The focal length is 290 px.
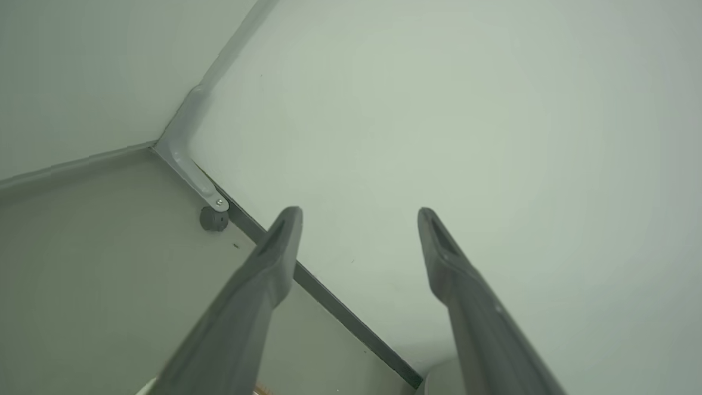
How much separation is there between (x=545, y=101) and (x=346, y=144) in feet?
1.239

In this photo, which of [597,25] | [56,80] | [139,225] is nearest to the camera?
[56,80]

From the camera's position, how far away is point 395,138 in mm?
584

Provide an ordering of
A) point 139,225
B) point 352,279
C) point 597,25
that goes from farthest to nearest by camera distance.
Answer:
point 352,279 → point 139,225 → point 597,25

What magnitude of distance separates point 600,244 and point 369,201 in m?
0.491

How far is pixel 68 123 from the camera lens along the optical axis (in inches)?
16.09

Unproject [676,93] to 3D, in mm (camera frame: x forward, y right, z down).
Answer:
(446, 551, -178)

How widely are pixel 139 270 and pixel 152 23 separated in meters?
0.405

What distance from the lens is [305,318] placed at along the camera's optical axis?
71.8 centimetres

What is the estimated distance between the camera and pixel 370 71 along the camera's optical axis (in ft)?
1.796

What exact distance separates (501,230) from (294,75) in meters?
0.538

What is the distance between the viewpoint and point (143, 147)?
0.613 meters

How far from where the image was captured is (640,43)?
436 millimetres

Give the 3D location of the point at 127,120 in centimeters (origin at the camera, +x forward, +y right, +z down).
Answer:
(50.4, -39.2, -13.6)

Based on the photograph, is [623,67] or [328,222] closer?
[623,67]

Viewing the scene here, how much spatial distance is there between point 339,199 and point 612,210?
555mm

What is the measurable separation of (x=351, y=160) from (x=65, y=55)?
456 millimetres

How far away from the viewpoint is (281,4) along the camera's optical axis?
21.15 inches

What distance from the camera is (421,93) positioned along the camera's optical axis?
54.3cm

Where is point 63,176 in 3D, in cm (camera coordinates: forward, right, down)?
(51.0, -52.3, -3.8)

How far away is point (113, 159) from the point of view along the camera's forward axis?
0.559 metres

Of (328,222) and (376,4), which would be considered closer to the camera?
(376,4)

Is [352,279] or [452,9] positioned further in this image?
[352,279]
